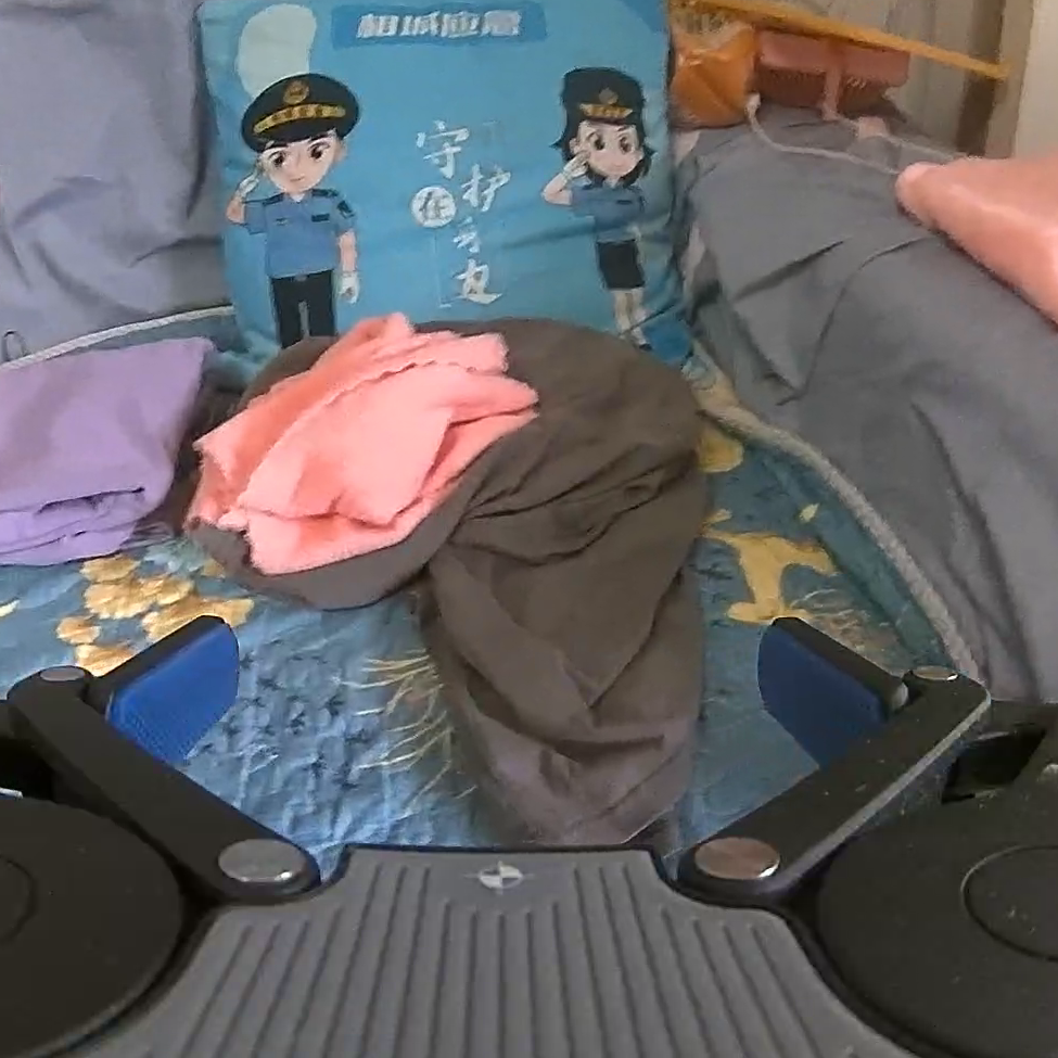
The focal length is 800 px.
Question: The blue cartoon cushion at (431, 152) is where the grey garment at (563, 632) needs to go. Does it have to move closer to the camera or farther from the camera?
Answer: farther

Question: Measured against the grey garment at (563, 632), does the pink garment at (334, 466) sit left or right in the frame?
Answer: left

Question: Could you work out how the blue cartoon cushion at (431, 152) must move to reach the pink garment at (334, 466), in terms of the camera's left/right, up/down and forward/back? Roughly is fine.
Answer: 4 centimetres left, then 24 centimetres down, then 16 centimetres back

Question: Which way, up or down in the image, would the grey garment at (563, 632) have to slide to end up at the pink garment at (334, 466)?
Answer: up

